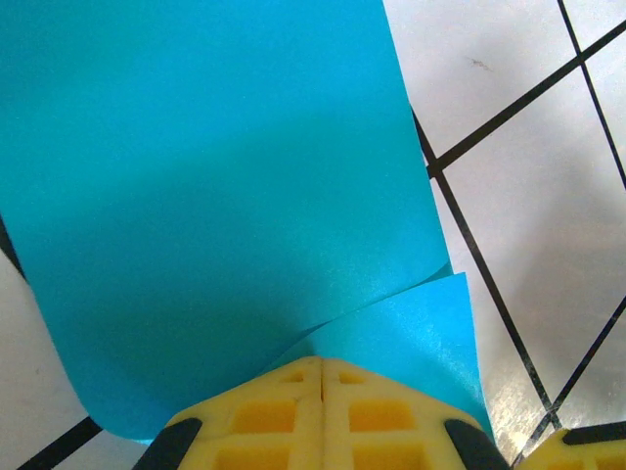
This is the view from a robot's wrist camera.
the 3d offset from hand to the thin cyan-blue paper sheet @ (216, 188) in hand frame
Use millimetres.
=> 23 millimeters left, then 44 millimeters up, then 14 millimeters forward
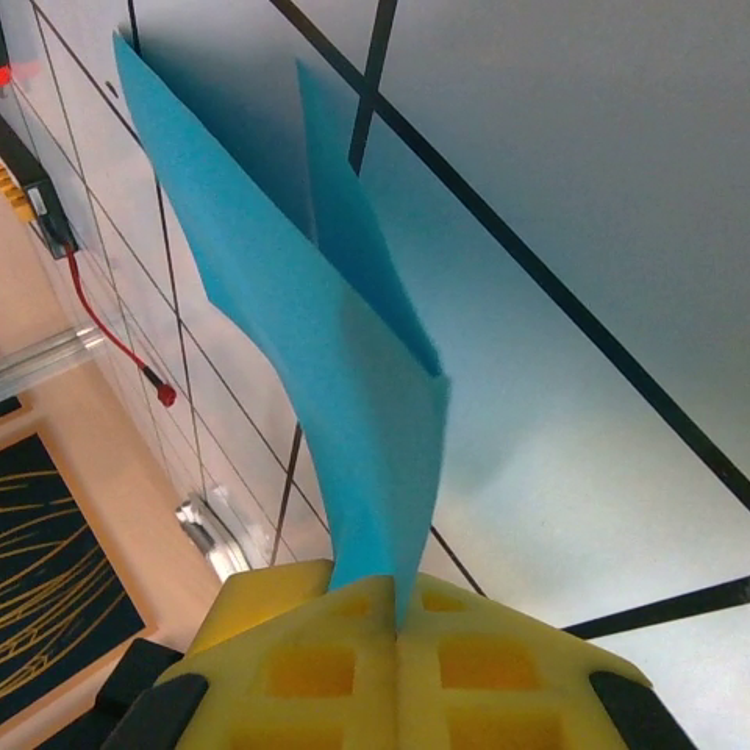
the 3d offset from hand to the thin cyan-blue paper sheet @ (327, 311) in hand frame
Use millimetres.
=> 14 millimeters left, then 27 millimeters up, then 56 millimeters forward
